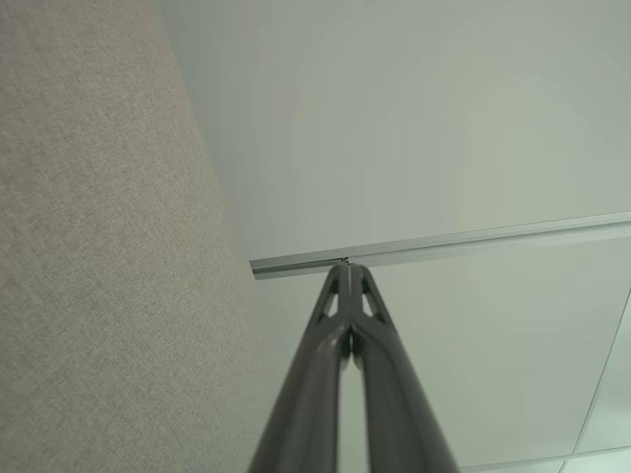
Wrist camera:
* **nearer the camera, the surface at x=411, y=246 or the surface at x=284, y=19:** The surface at x=284, y=19
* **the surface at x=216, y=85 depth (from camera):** 0.641 m
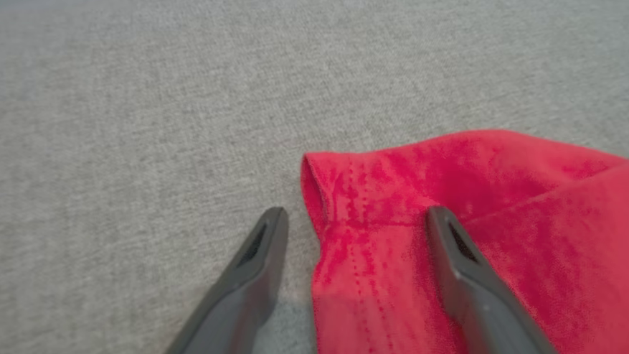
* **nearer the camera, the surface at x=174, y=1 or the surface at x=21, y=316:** The surface at x=21, y=316
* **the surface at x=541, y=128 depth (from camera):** 0.126 m
